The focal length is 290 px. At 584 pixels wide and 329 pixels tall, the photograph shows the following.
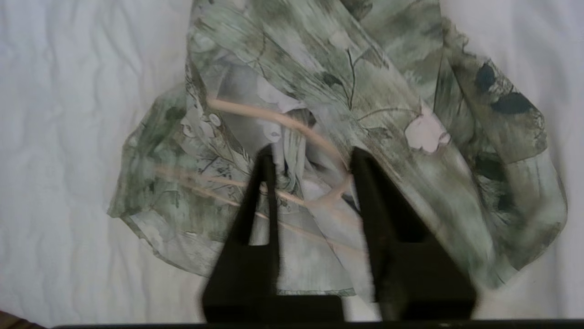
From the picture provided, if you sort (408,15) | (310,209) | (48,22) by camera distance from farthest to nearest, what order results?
(48,22), (310,209), (408,15)

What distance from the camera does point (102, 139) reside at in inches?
14.57

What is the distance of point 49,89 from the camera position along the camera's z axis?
37.3cm

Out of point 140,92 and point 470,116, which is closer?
point 470,116

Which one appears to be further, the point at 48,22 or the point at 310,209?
the point at 48,22

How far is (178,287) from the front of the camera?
38.9cm

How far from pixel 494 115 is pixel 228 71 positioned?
20.4 cm

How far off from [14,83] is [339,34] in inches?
17.24

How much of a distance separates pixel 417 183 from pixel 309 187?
89mm

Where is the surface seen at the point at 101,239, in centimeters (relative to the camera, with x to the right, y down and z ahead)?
(-27.2, 10.6, 41.0)

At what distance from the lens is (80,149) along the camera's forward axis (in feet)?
1.254

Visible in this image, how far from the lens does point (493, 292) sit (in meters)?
0.275

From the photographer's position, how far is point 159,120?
0.327m

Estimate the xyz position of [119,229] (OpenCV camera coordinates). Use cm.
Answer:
(-23.6, 8.8, 39.5)

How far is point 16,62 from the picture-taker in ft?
1.237

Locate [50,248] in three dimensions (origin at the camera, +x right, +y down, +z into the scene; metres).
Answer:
(-0.371, 0.128, 0.442)

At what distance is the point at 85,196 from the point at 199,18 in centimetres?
31.9

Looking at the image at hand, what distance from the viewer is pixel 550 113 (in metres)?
0.230

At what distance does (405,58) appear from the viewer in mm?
215

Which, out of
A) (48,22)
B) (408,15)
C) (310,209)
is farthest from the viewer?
(48,22)

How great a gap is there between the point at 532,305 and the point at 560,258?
0.173ft

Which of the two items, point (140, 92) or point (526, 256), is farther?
point (140, 92)

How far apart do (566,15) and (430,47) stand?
0.353 feet
